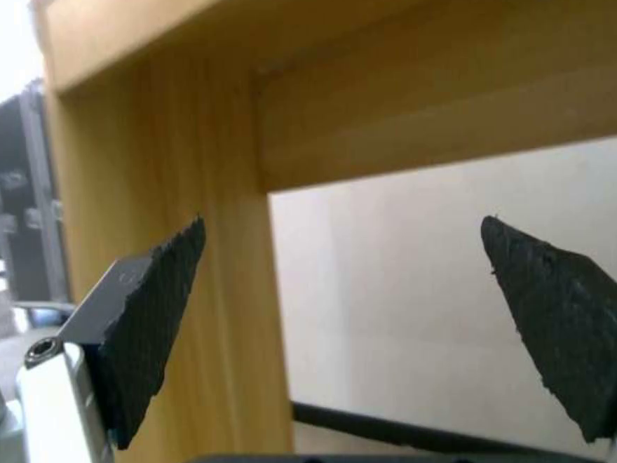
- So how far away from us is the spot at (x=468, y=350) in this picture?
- ~78.6 centimetres
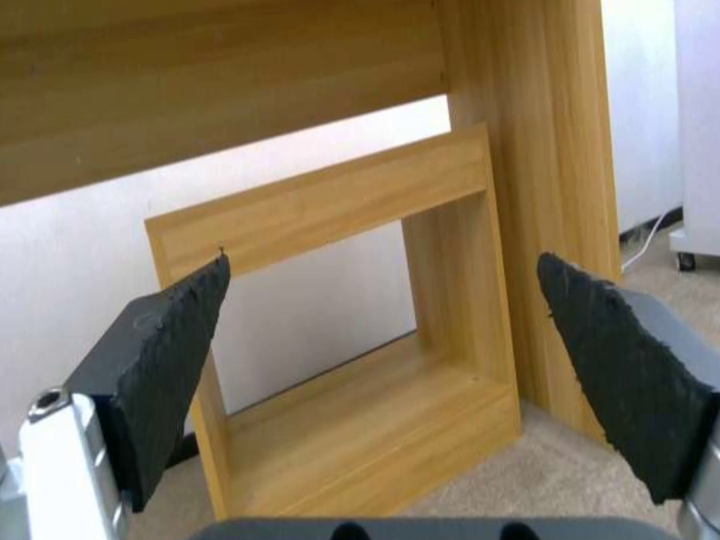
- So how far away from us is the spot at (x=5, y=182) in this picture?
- ~61.3 centimetres
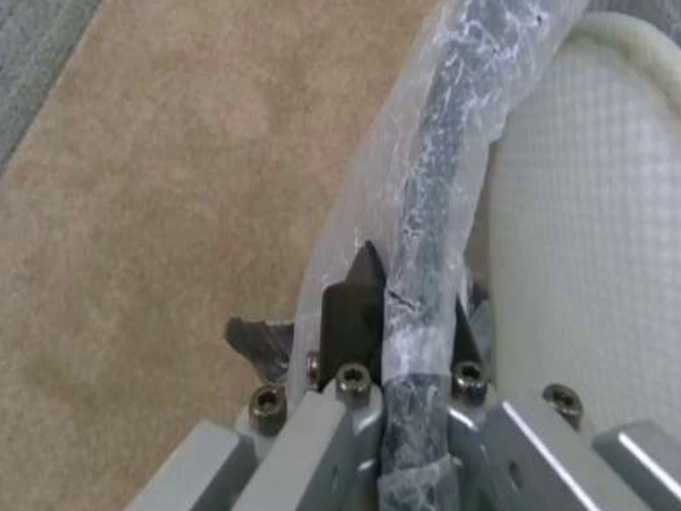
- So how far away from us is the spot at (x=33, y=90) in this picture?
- ~49.5 centimetres
